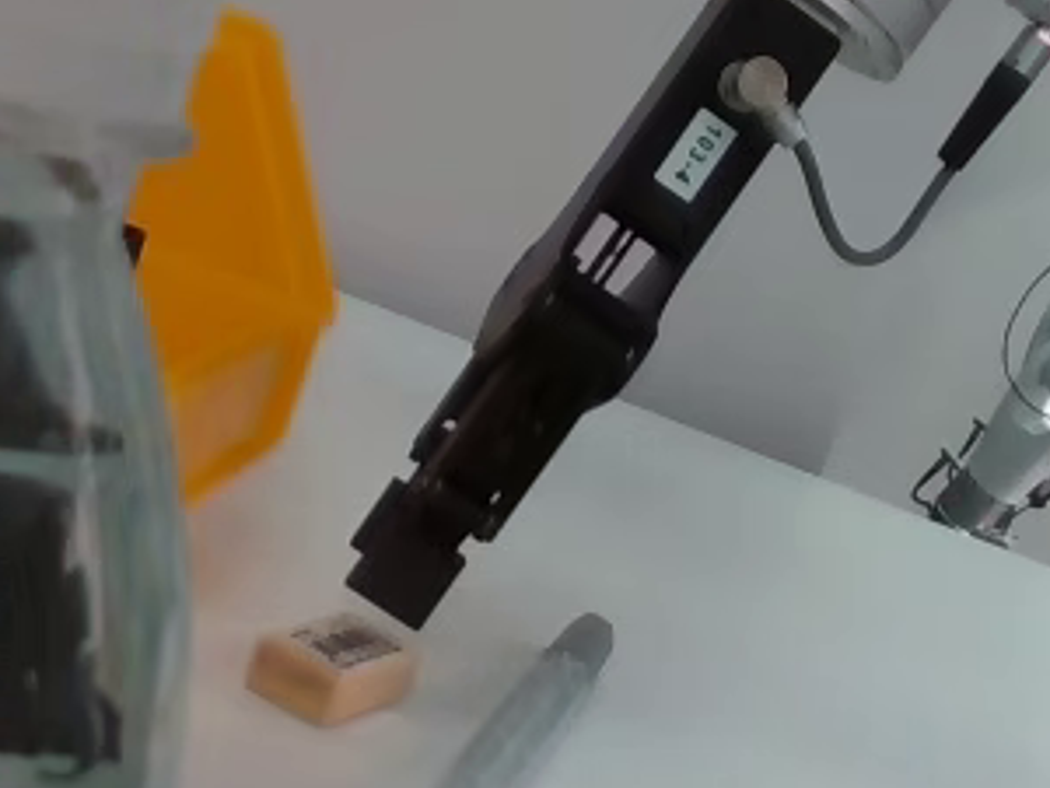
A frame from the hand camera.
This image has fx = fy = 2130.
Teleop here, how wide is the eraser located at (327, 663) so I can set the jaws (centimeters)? I'd estimate 3.4 cm.
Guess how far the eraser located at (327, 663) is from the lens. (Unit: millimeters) 444 mm from the camera.
